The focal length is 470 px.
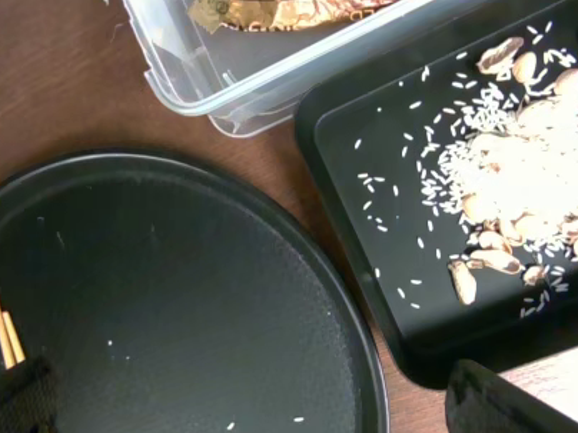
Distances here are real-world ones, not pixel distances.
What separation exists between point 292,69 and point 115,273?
0.201 m

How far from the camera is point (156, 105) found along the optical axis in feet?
1.051

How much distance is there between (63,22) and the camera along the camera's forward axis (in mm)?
328

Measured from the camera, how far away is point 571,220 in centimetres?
28.6

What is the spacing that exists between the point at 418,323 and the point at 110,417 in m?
0.228

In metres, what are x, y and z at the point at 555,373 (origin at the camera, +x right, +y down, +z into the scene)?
(0.161, 0.095, 0.295)

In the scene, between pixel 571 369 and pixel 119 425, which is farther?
pixel 119 425

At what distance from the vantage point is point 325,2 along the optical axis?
0.280 meters

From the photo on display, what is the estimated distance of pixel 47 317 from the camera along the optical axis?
333mm

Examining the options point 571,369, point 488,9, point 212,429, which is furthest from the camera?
point 212,429

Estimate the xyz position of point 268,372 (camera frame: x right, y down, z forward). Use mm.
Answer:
(-14, 105, 313)

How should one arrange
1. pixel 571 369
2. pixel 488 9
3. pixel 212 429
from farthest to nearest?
pixel 212 429
pixel 571 369
pixel 488 9

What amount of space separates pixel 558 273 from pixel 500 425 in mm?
246

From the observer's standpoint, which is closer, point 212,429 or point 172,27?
point 172,27

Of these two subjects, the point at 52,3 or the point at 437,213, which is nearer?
the point at 437,213

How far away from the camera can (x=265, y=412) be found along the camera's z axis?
0.314 m

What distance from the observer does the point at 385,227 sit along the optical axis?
0.990ft

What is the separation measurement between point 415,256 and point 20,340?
294mm

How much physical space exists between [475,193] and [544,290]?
71mm

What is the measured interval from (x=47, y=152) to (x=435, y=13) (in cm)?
27.6

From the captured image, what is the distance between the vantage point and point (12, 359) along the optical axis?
337 mm

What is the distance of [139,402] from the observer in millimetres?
326

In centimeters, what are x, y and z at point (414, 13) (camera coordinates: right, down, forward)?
(5.6, -9.2, 21.4)
